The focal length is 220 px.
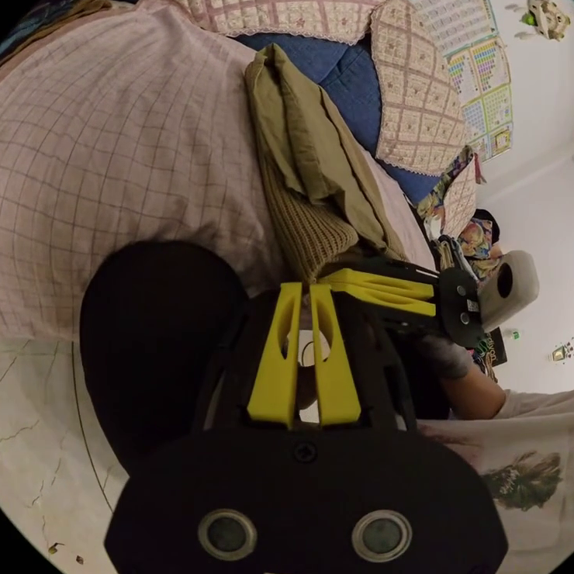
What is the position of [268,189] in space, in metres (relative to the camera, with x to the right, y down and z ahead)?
(-0.023, -0.115, 0.245)

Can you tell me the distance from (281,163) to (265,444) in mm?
257

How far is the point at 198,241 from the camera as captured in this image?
219 mm

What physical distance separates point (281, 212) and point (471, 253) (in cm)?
290.4

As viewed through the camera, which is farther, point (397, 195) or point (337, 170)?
point (397, 195)

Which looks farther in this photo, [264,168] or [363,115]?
[363,115]

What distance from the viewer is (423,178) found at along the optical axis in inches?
44.65

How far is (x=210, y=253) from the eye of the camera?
22.3 cm

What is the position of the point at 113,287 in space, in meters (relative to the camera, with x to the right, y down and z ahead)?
(-0.149, 0.001, 0.155)

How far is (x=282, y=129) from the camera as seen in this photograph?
0.25 m

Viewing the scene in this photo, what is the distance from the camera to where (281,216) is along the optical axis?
238mm

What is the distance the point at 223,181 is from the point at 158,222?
0.08 m

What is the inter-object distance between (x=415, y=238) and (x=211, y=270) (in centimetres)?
91.8

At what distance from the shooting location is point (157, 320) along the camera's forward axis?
168mm

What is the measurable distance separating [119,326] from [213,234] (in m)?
0.13

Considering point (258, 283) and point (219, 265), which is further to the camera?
point (258, 283)

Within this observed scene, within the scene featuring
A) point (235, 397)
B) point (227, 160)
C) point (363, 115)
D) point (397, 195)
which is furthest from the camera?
point (397, 195)

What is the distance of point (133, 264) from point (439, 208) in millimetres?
2009

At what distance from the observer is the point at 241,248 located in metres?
0.25

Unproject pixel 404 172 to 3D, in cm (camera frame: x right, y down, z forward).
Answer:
(67.8, -67.9, 105.9)

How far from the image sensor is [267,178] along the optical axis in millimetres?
246

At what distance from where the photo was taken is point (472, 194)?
1493mm

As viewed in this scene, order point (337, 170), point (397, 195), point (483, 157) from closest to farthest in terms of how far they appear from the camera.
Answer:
point (337, 170) < point (397, 195) < point (483, 157)
